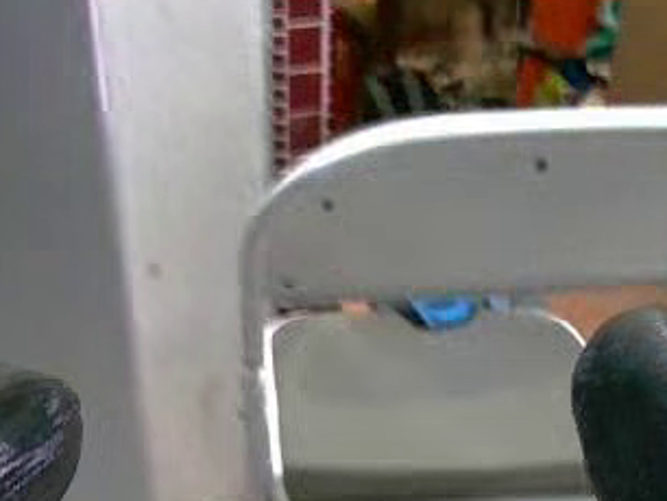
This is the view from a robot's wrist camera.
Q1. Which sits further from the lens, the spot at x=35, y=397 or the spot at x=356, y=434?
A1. spot at x=356, y=434

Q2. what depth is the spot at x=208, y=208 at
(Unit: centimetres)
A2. 105.1

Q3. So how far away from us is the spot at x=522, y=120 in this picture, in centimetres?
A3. 61.7

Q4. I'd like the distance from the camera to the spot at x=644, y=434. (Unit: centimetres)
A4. 8.9

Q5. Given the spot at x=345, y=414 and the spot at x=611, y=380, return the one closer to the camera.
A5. spot at x=611, y=380

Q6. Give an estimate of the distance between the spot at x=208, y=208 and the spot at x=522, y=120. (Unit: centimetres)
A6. 51.5

